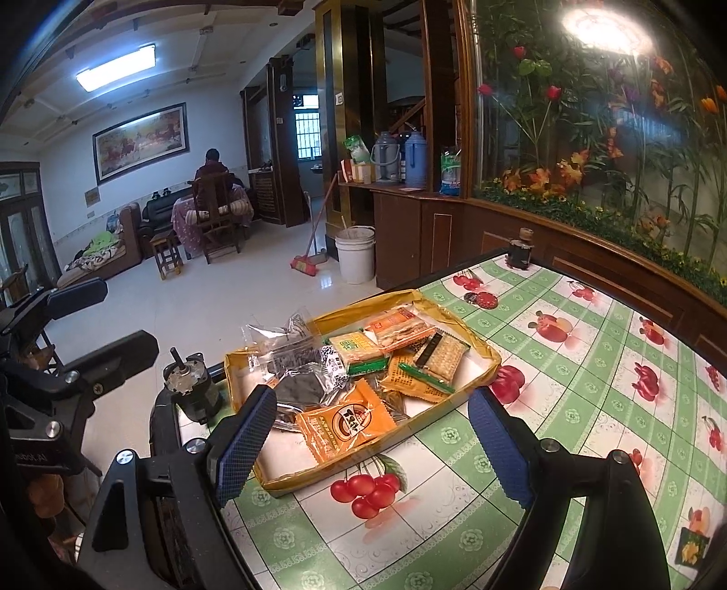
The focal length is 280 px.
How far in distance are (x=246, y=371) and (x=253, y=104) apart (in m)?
5.111

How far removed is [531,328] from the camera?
0.405 meters

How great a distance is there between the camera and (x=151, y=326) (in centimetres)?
175.6

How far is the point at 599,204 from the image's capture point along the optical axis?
0.868 meters

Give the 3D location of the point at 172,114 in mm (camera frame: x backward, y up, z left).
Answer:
(-2935, 3394, 3399)

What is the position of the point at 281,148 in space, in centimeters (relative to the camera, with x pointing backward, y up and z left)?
(-309.7, 216.2, 117.3)

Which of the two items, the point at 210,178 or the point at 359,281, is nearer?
the point at 359,281

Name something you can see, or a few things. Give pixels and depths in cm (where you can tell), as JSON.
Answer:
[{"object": "small grey motor", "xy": [189, 386], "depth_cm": 25.7}, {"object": "shallow yellow tray", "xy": [489, 363]}]

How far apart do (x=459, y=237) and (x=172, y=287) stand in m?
2.643

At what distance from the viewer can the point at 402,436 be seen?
25.3 cm

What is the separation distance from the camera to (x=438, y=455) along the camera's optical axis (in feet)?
0.805

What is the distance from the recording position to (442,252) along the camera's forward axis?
5.188 ft

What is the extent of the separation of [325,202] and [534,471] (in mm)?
2435

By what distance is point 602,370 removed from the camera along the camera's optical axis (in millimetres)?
307

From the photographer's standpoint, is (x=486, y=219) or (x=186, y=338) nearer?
(x=486, y=219)

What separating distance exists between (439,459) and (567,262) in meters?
1.215

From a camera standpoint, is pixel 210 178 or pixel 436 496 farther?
pixel 210 178

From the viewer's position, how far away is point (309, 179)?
3.994 m
